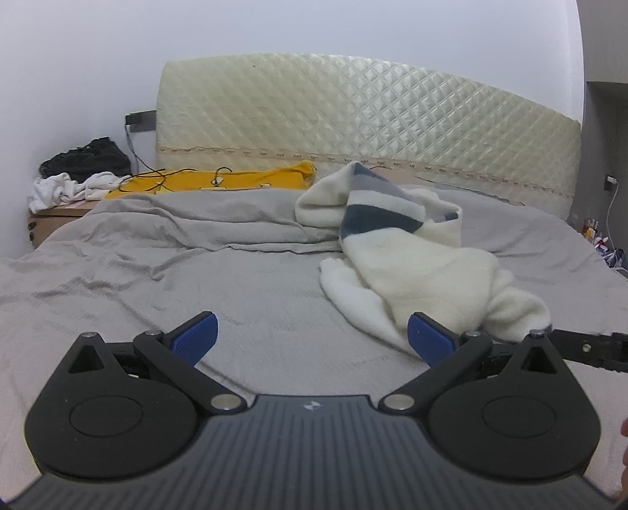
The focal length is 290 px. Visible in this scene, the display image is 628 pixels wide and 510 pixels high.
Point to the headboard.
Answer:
(353, 118)

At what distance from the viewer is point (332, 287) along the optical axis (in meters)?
0.435

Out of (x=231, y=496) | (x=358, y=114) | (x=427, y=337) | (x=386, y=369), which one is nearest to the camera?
(x=231, y=496)

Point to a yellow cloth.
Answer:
(220, 183)

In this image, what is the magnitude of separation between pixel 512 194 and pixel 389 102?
58.9 cm

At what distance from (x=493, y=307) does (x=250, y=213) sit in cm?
47.5

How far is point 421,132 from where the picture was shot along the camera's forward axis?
862 mm

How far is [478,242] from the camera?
0.633 metres

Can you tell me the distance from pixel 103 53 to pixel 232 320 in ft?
3.921

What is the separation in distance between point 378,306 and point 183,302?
276 millimetres

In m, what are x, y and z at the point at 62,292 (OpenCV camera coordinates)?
(-0.420, 0.058, 0.360)

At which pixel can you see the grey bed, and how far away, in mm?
(196,283), 438 mm

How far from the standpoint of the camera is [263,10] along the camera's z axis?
0.703 meters

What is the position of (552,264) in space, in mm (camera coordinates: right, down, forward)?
(576, 16, 550)

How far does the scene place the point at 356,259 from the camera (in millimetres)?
490

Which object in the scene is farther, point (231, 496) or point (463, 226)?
point (463, 226)

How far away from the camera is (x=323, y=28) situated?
0.729m

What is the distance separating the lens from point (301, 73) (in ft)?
2.545

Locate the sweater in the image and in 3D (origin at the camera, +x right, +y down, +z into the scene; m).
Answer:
(416, 267), at (0.144, 0.014, 0.401)

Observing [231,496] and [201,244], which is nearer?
[231,496]

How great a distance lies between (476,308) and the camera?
0.995ft
